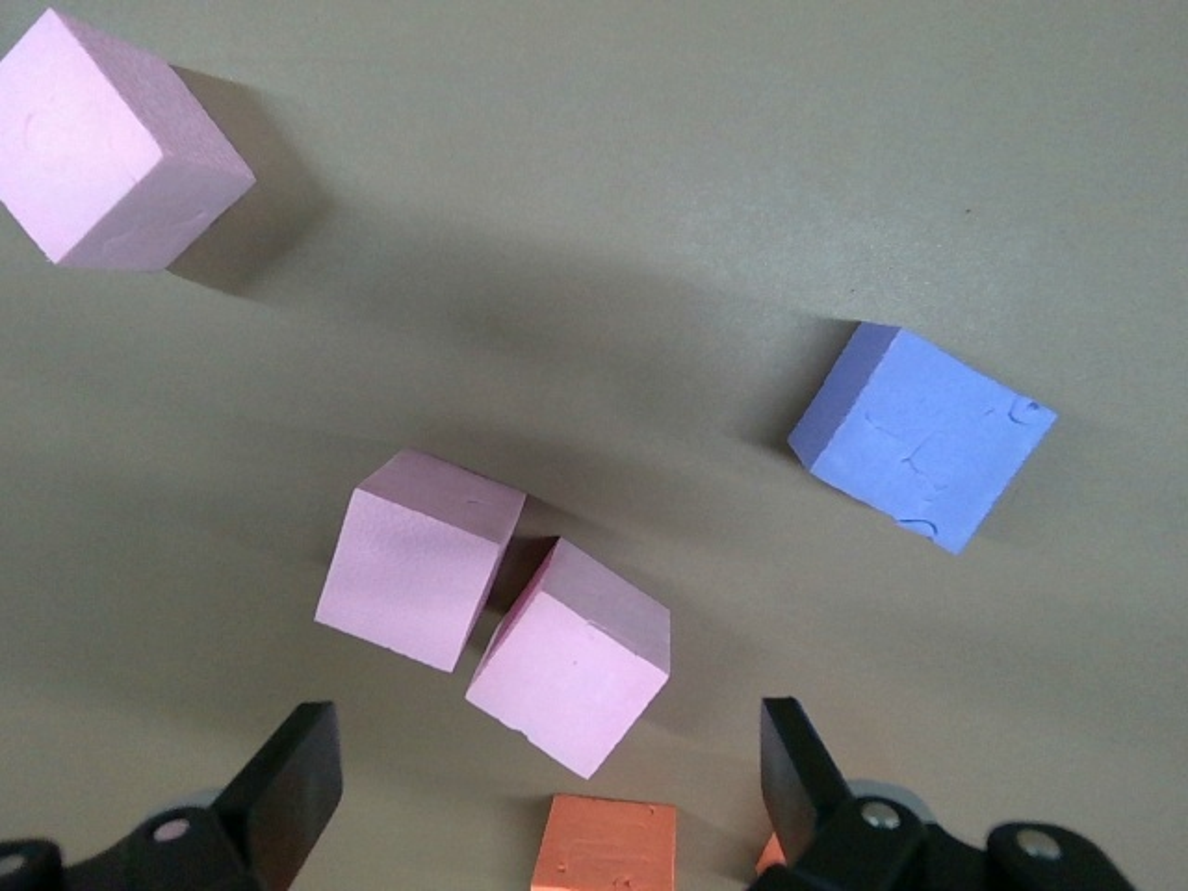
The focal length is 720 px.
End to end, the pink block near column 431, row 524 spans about 8.3 cm.
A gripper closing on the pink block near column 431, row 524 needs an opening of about 5.9 cm.
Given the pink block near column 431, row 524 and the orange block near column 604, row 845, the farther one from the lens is the orange block.
